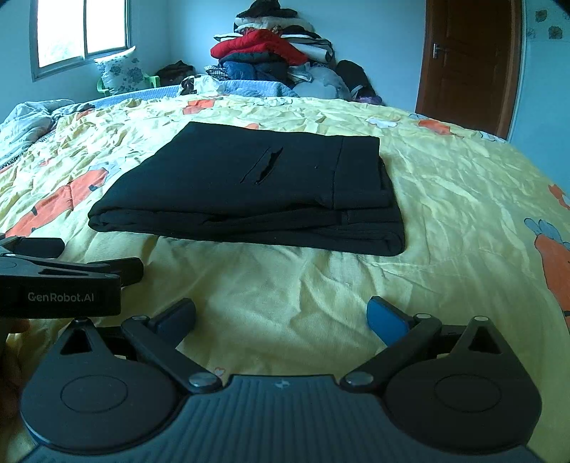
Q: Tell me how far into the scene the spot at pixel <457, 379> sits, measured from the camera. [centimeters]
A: The camera is 4.8 cm from the spot at pixel <457, 379>.
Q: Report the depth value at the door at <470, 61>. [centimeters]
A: Its depth is about 150.9 cm.
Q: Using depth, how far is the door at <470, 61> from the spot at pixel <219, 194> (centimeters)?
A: 264.2 cm or so.
